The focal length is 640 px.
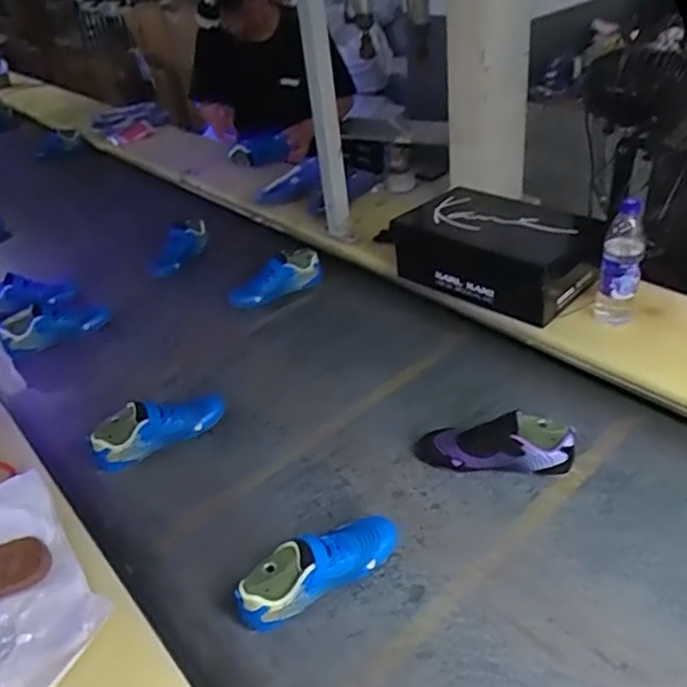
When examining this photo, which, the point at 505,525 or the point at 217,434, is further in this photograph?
the point at 217,434

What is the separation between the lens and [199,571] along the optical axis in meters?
0.865

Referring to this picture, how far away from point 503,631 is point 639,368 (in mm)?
562

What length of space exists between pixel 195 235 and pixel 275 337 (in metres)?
0.452

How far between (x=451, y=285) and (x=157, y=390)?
0.615m

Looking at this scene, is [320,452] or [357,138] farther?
[357,138]

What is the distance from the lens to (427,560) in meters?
0.852

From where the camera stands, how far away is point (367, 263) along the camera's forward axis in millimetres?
1494

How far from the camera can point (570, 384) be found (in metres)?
1.102

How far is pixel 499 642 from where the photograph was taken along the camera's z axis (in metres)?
0.751

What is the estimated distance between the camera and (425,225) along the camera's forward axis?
146.1 cm

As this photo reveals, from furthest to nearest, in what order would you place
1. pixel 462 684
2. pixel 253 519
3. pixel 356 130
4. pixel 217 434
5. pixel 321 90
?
1. pixel 356 130
2. pixel 321 90
3. pixel 217 434
4. pixel 253 519
5. pixel 462 684

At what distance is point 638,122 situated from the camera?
53.68 inches

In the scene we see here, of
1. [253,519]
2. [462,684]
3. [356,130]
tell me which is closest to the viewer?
[462,684]

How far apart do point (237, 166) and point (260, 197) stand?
0.351 meters

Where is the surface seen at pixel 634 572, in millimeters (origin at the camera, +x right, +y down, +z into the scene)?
(370, 291, 814)

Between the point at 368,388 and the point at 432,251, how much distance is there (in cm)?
35.7

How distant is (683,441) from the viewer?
0.978 m

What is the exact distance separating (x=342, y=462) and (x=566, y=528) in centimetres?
33.6

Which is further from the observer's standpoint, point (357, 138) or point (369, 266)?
point (357, 138)

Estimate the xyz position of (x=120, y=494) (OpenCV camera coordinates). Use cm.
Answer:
(-34.8, 23.5, 99.9)

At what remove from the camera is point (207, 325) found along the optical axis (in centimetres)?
134.5

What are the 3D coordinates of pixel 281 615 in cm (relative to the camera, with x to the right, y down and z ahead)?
(-7.5, 32.9, 77.7)
